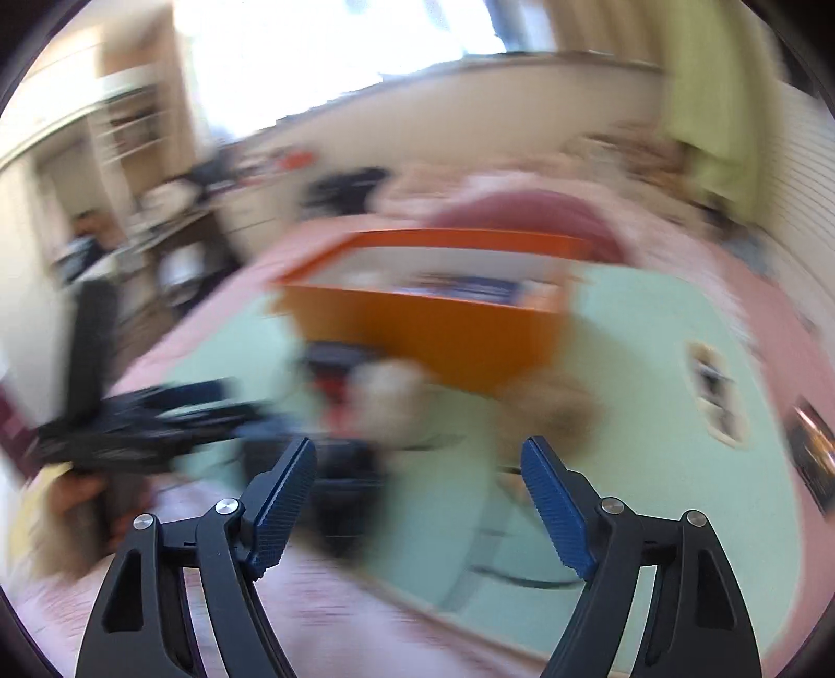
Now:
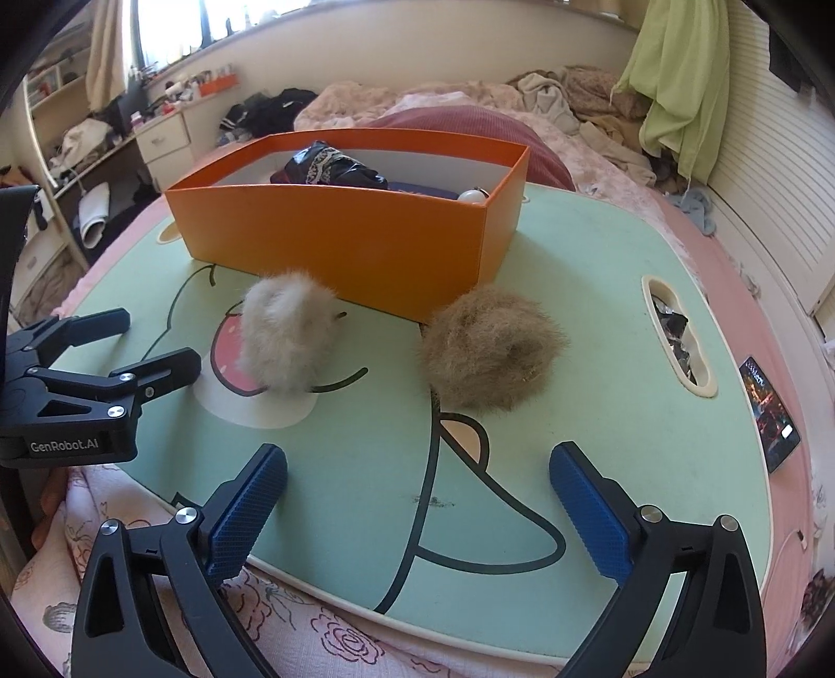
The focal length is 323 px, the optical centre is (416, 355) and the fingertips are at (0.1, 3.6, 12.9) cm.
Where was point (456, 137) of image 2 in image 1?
[514, 235]
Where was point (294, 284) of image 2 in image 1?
[387, 368]
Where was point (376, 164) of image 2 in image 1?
[448, 261]
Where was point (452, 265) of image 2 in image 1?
[513, 353]
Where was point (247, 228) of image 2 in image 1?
[348, 319]
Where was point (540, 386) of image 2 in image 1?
[587, 447]
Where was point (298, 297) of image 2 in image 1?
[391, 379]
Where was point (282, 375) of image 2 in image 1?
[378, 437]
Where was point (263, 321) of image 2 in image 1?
[364, 396]
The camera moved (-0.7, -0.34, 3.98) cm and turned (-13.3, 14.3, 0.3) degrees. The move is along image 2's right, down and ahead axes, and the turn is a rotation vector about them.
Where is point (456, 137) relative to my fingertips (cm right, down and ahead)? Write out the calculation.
In image 1: (514, 235)
Lens distortion: too large to triangulate
Estimated depth ~ 18.9 cm
Right of the camera ~ 2.8 cm
Down from the camera ~ -15.3 cm
From the fingertips = (right, down, depth) - fingertips = (2.8, -15.3, 18.9) - (0.1, 3.6, 12.9) = (2.7, -18.9, 6.0) cm
Between the fingers? no
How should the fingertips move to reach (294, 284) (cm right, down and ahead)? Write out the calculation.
In image 1: (387, 368)
Lens distortion: small
Without the rotation = (387, 368) rotated by (13.3, -14.3, -0.3) degrees = (300, 291)
Parallax in y = 291 - 284 = 7 px, too small to triangulate
Estimated depth ~ 12.7 cm
Right of the camera ~ -5.2 cm
Down from the camera ~ -3.0 cm
From the fingertips = (right, down, depth) - fingertips = (-5.2, -3.0, 12.7) - (0.1, 3.6, 12.9) = (-5.3, -6.6, -0.2) cm
Between the fingers? no
